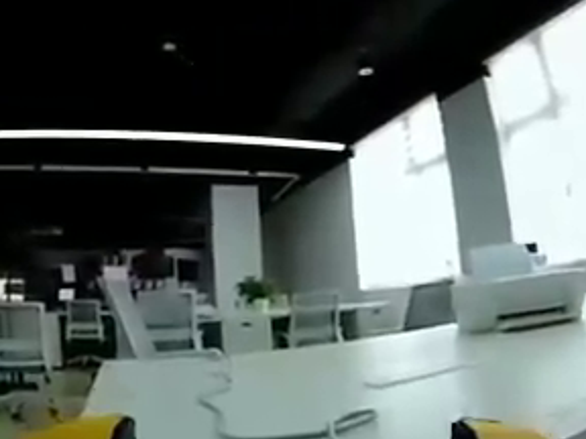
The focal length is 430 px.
Q1. Along the viewing direction, how far away is the white printer @ (517,291)?
A1. Around 1.1 m.

Q2. am i right that the spot at pixel (194,320) is further from camera than the spot at pixel (568,106)
A2. Yep.

Q3. I want to know how far the spot at pixel (393,147) is from the camera.
A3. Around 4.3 m.

